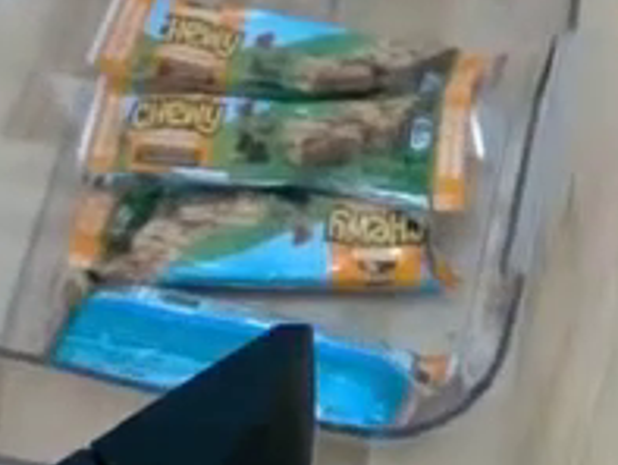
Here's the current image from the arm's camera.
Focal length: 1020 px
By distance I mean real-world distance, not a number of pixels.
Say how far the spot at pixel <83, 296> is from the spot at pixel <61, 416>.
4.2cm
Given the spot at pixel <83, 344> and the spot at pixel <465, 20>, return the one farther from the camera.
the spot at pixel <465, 20>
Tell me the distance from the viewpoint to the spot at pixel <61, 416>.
35.3cm
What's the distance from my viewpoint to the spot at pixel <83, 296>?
34.3cm
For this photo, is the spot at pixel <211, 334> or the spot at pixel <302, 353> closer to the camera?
the spot at pixel <302, 353>
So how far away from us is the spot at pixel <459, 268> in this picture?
34.5cm
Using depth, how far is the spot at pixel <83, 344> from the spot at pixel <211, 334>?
4.1cm
